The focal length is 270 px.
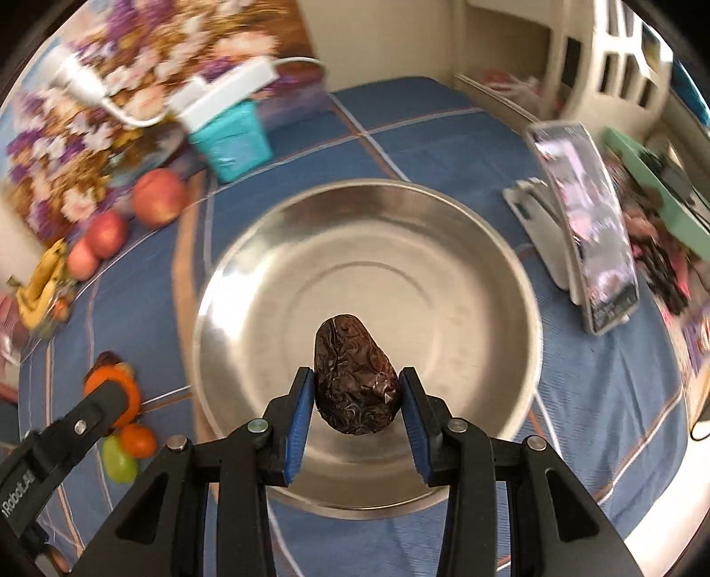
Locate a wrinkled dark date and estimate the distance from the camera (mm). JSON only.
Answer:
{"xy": [353, 385], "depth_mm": 105}

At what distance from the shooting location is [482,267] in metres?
0.174

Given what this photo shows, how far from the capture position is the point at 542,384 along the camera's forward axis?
5.80 inches

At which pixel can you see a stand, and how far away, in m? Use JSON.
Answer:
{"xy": [546, 235], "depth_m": 0.188}

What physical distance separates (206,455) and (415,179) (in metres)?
0.259

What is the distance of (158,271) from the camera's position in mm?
244

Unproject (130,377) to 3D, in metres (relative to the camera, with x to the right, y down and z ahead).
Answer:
(-0.221, 0.071, 0.195)

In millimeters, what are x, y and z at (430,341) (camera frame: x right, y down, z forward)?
(51, 24, 176)

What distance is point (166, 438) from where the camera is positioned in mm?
175

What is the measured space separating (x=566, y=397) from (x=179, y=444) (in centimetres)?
21.6

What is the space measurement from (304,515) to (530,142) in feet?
0.979

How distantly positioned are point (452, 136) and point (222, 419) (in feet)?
1.166

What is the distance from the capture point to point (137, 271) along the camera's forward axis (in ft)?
0.840

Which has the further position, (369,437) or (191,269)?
(191,269)

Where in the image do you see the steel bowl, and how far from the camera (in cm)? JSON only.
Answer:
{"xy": [510, 284], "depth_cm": 15.4}

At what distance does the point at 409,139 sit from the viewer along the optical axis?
0.265 meters

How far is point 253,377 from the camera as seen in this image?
0.185 meters

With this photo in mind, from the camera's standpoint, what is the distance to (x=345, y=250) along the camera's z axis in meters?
0.214

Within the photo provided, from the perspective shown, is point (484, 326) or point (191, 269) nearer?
point (484, 326)

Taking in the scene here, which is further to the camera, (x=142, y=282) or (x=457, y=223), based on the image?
(x=142, y=282)
